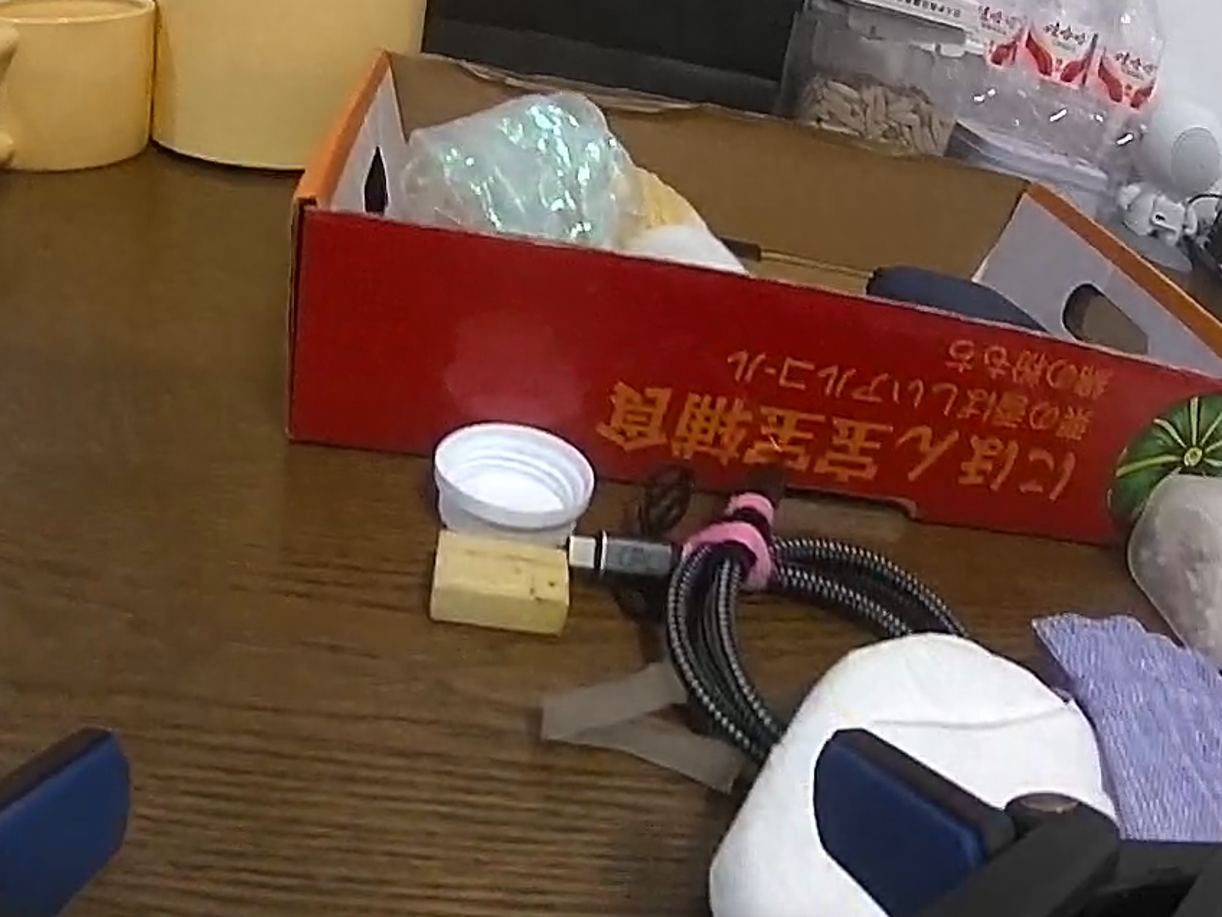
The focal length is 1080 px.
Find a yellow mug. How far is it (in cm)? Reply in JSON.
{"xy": [51, 78], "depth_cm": 45.1}
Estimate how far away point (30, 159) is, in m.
0.470
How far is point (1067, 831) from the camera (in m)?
0.086
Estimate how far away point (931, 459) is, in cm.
30.0
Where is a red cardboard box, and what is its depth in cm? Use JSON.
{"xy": [420, 333], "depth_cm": 28.0}
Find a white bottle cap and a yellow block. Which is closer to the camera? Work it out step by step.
White bottle cap: at (507, 482), depth ≈ 27.3 cm
Yellow block: at (483, 580), depth ≈ 24.4 cm
Compare the depths: 24.4 < 27.3
Closer to the camera: yellow block
